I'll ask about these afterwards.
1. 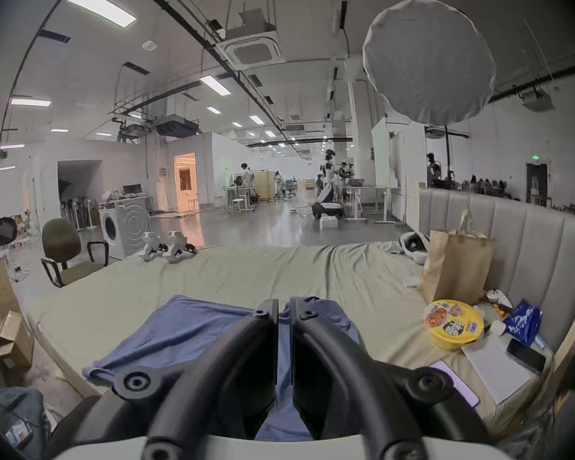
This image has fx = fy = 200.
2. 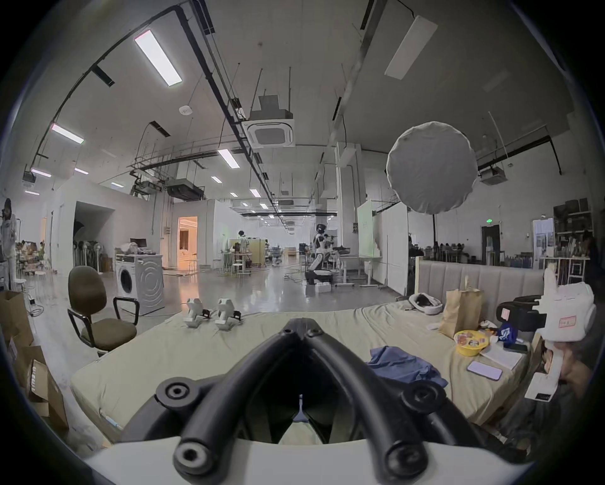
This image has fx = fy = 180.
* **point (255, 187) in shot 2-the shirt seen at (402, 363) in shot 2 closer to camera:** the shirt seen at (402, 363) in shot 2
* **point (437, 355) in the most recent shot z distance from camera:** 0.54 m
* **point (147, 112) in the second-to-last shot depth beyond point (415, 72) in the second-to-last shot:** 4.73 m
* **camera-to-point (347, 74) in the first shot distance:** 3.83 m
